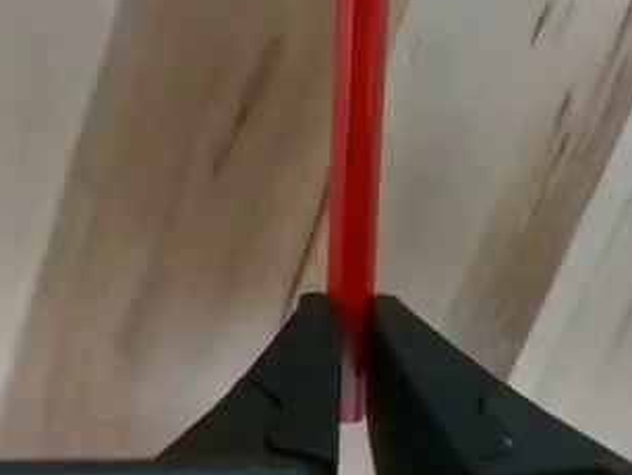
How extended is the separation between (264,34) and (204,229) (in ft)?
0.112

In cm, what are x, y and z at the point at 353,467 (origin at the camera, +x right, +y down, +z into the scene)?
(0.7, 4.4, 13.2)

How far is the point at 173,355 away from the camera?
12.1 centimetres

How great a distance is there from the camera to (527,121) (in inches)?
4.56

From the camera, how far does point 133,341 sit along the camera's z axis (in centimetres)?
11.9

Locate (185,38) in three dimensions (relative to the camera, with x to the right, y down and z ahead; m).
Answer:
(-0.021, -0.032, 0.107)

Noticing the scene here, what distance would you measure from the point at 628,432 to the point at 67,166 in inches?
4.61

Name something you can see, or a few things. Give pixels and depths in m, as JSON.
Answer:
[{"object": "red pencil", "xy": [359, 65], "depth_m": 0.094}]

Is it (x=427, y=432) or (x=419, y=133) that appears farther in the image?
(x=419, y=133)

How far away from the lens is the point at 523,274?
4.86 inches

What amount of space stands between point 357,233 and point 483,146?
3.3 centimetres

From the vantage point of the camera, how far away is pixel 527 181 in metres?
0.119

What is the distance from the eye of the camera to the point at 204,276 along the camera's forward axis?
4.63 inches

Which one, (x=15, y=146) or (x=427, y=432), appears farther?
(x=15, y=146)

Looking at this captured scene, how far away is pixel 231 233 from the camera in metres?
0.116

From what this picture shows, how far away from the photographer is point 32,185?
0.362 ft

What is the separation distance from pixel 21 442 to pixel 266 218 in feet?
0.202
